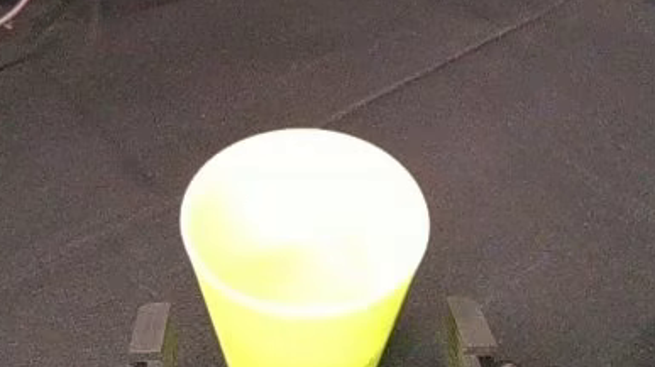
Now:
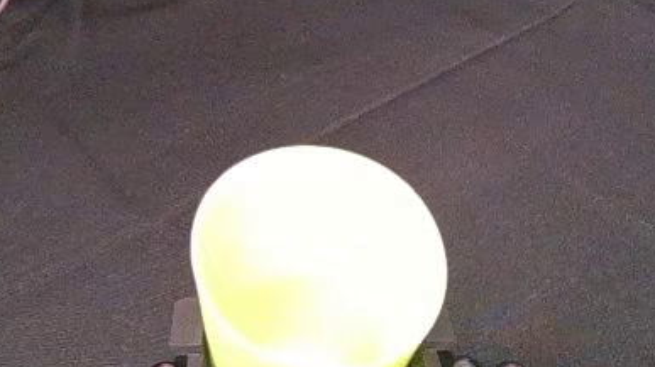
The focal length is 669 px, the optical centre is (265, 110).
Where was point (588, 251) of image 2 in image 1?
[584, 227]
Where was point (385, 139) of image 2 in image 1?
[391, 124]
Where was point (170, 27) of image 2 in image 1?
[184, 20]
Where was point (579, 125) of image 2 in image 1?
[577, 111]
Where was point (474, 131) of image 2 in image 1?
[477, 116]
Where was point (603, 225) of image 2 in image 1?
[599, 203]
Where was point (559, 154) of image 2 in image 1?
[557, 138]
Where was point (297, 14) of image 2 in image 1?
[306, 7]
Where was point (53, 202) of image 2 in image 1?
[77, 182]
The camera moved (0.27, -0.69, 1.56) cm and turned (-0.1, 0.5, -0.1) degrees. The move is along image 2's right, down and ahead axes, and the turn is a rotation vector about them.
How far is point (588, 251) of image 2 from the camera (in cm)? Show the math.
Same point in image 1: (584, 227)
Lens distortion: small
Corrected for the turn = (584, 227) rotated by (0.1, -0.5, 0.1) degrees = (577, 226)
Shift in y = 226 - 251 = -25 px
Pixels from centre = 226 - 110 = 116 px
Depth = (focal length * move down - pixels from centre * move ahead) / shift = (669 * (-0.69) - 116 * 1.56) / (-25) = (-461.61 - 180.96) / (-25) = -642.57 / (-25) = 25.7 cm
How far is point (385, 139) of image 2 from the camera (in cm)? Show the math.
Same point in image 1: (391, 124)
Lens distortion: small
Corrected for the turn = (391, 124) rotated by (0.1, -0.5, 0.1) degrees = (385, 123)
Shift in y = 123 - 139 = -16 px
Pixels from centre = 123 - 110 = 13 px
Depth = (focal length * move down - pixels from centre * move ahead) / shift = (669 * (-0.69) - 13 * 1.56) / (-16) = (-461.61 - 20.28) / (-16) = -481.89 / (-16) = 30.1 cm
